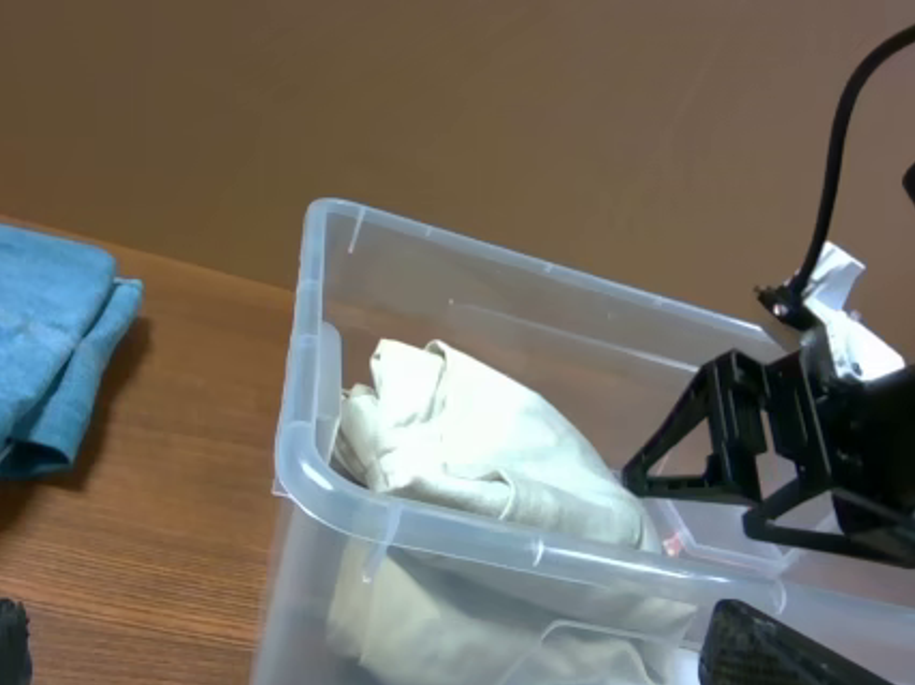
How far to go forward till I'm level with the container located at [606, 344]? Answer in a sentence.

Along where the gripper points, the separation between its tips and the container located at [606, 344] is 34.8 cm.

Is the container located at [606, 344] left or right of the gripper, and by how much? Answer in a sentence.

The sideways correction needed to align the end effector with the container located at [606, 344] is 15.2 cm to the right.

